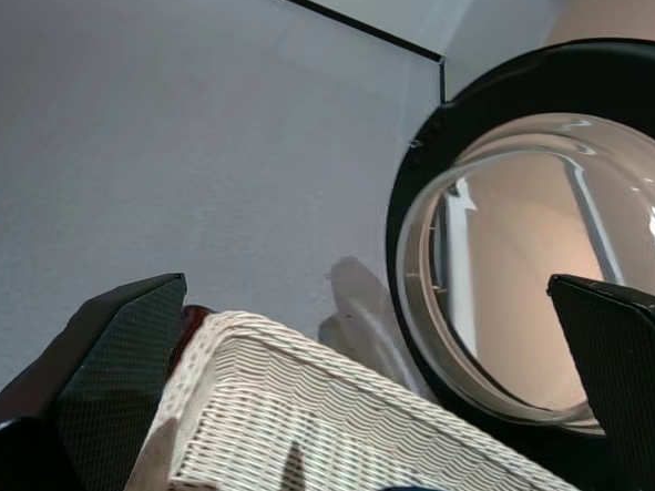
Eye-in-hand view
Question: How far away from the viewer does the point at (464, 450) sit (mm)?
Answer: 322 millimetres.

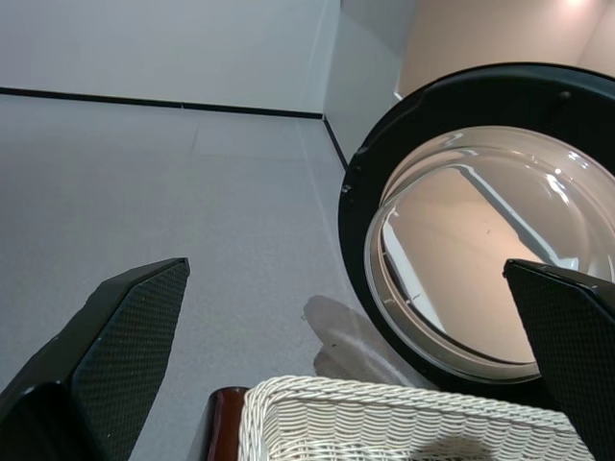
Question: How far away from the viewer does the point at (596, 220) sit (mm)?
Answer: 319 millimetres.

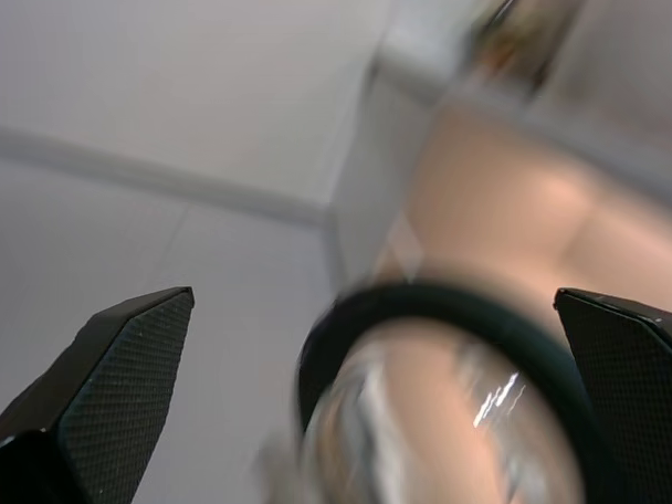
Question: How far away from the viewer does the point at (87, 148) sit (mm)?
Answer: 1596 millimetres.

